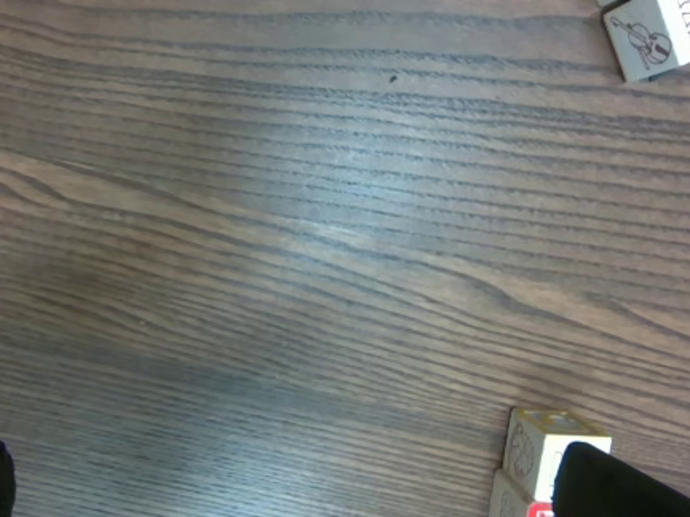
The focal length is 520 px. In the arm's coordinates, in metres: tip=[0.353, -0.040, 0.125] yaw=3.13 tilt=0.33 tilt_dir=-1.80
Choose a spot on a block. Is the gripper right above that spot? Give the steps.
Block: pixel (547, 430)
Spot straight below the gripper: (251, 325)
Offset right in the image ≈ 0.123 m
Offset up in the image ≈ -0.041 m
Image right, in the arm's axes = (cos(yaw), sin(yaw)) = (cos(3.13), sin(3.13)) = (-1.000, 0.012)
Image up, in the arm's axes = (-sin(yaw), cos(yaw)) = (-0.012, -1.000)
Move = offset right × image right + offset up × image up = 0.123 × (-1.000, 0.012) + (-0.041) × (-0.012, -1.000) = (-0.123, 0.042) m
Target = tip + move = (0.353, -0.040) + (-0.123, 0.042) = (0.230, 0.002) m
Length of the move = √((-0.123)² + 0.042²) = 0.130 m
Lined up (within 0.02 m)? 0.130 ≥ 0.02, so no
